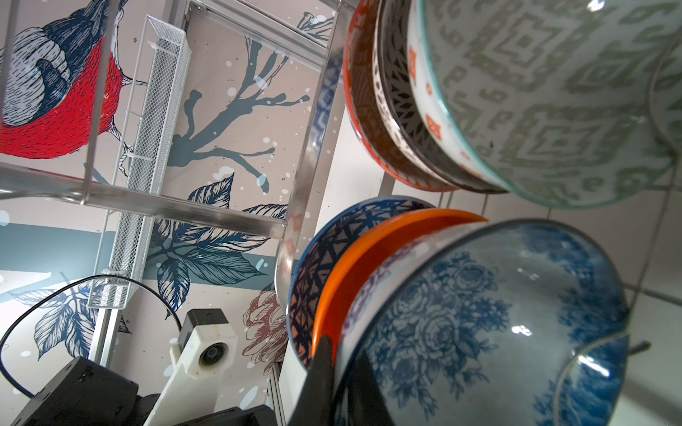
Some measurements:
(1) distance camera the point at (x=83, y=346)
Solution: 19.6 in
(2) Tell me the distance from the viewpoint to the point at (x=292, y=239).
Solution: 7.0 in
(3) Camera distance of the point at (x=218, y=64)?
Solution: 19.7 in
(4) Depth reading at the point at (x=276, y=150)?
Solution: 22.6 in
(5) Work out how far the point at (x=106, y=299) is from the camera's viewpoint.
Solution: 17.2 in
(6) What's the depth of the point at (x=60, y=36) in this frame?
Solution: 16.1 in
